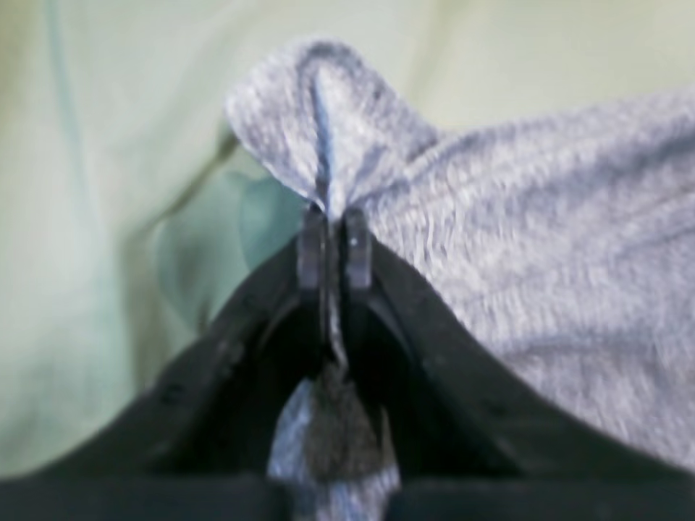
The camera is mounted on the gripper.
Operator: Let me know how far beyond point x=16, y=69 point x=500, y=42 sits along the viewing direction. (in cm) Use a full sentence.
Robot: The range offset of point x=500, y=42 beyond point x=16, y=69 is 3.5 cm.
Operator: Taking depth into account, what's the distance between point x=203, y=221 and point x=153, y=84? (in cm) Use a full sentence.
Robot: The actual distance between point x=203, y=221 and point x=153, y=84 is close to 6.4 cm.
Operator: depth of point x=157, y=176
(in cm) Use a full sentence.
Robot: The distance from the camera to point x=157, y=176 is 15.0 cm.
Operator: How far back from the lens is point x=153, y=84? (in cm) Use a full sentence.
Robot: The distance from the camera to point x=153, y=84 is 16.1 cm.
